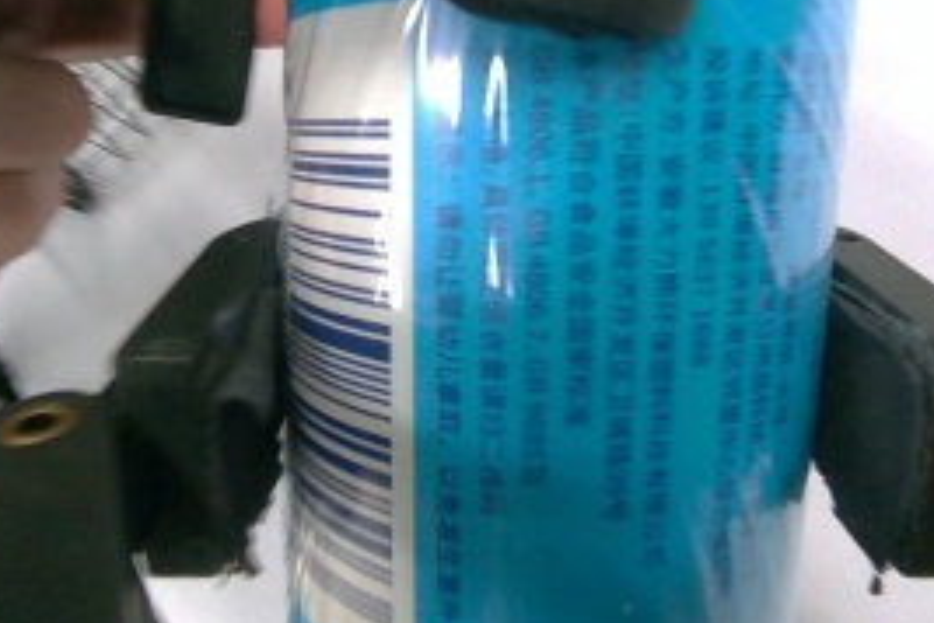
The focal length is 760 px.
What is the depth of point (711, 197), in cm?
6.3
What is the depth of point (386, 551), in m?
0.07
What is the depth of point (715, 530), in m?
0.07
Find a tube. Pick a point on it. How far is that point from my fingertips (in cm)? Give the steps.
Where the fingertips would meet: pixel (524, 267), depth ≈ 11.2 cm
Tube: pixel (599, 330), depth ≈ 6.4 cm
Forward = object depth - fingertip depth = 6.4 - 11.2 = -4.8 cm
Right of the fingertips ≈ 0.3 cm
Down from the fingertips ≈ 0.2 cm
Distance = sqrt(forward^2 + right^2 + down^2) = sqrt((-4.8)^2 + 0.3^2 + 0.2^2) = 4.8 cm
